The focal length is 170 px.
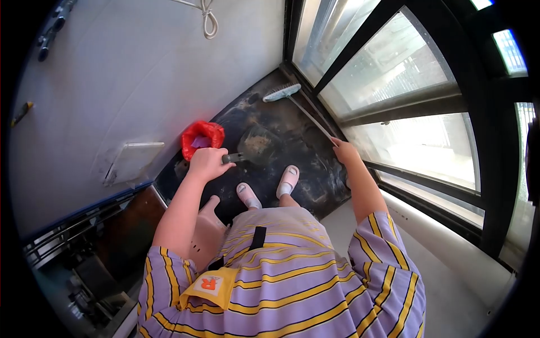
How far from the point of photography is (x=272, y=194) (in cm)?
136.2

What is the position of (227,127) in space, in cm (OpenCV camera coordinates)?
(-39.3, -27.8, 137.0)

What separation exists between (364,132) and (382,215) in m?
0.798

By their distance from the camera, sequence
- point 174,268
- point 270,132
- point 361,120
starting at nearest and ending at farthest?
1. point 174,268
2. point 361,120
3. point 270,132

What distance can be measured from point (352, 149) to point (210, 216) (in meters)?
1.021

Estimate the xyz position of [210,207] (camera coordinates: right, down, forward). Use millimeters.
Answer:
(-488, 342, 1222)

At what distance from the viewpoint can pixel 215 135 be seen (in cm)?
104.6

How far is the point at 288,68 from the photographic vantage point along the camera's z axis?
1100mm

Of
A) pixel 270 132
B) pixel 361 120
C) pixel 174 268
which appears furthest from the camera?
pixel 270 132

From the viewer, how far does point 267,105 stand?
128.0cm

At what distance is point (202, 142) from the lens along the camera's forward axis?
1.210 meters

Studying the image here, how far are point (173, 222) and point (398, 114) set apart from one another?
71.9cm

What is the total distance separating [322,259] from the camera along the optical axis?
0.885 ft

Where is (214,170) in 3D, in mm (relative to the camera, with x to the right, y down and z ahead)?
(-166, 22, 454)

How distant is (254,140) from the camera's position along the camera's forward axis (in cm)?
128.9

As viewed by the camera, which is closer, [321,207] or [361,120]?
[361,120]

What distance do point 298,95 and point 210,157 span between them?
963mm

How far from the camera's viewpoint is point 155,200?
140.8cm

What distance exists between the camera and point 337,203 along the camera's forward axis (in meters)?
1.384

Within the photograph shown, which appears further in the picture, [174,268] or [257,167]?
[257,167]

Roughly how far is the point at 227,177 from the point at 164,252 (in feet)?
3.875

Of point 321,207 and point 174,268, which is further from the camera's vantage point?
point 321,207

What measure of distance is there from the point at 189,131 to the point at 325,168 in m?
1.044
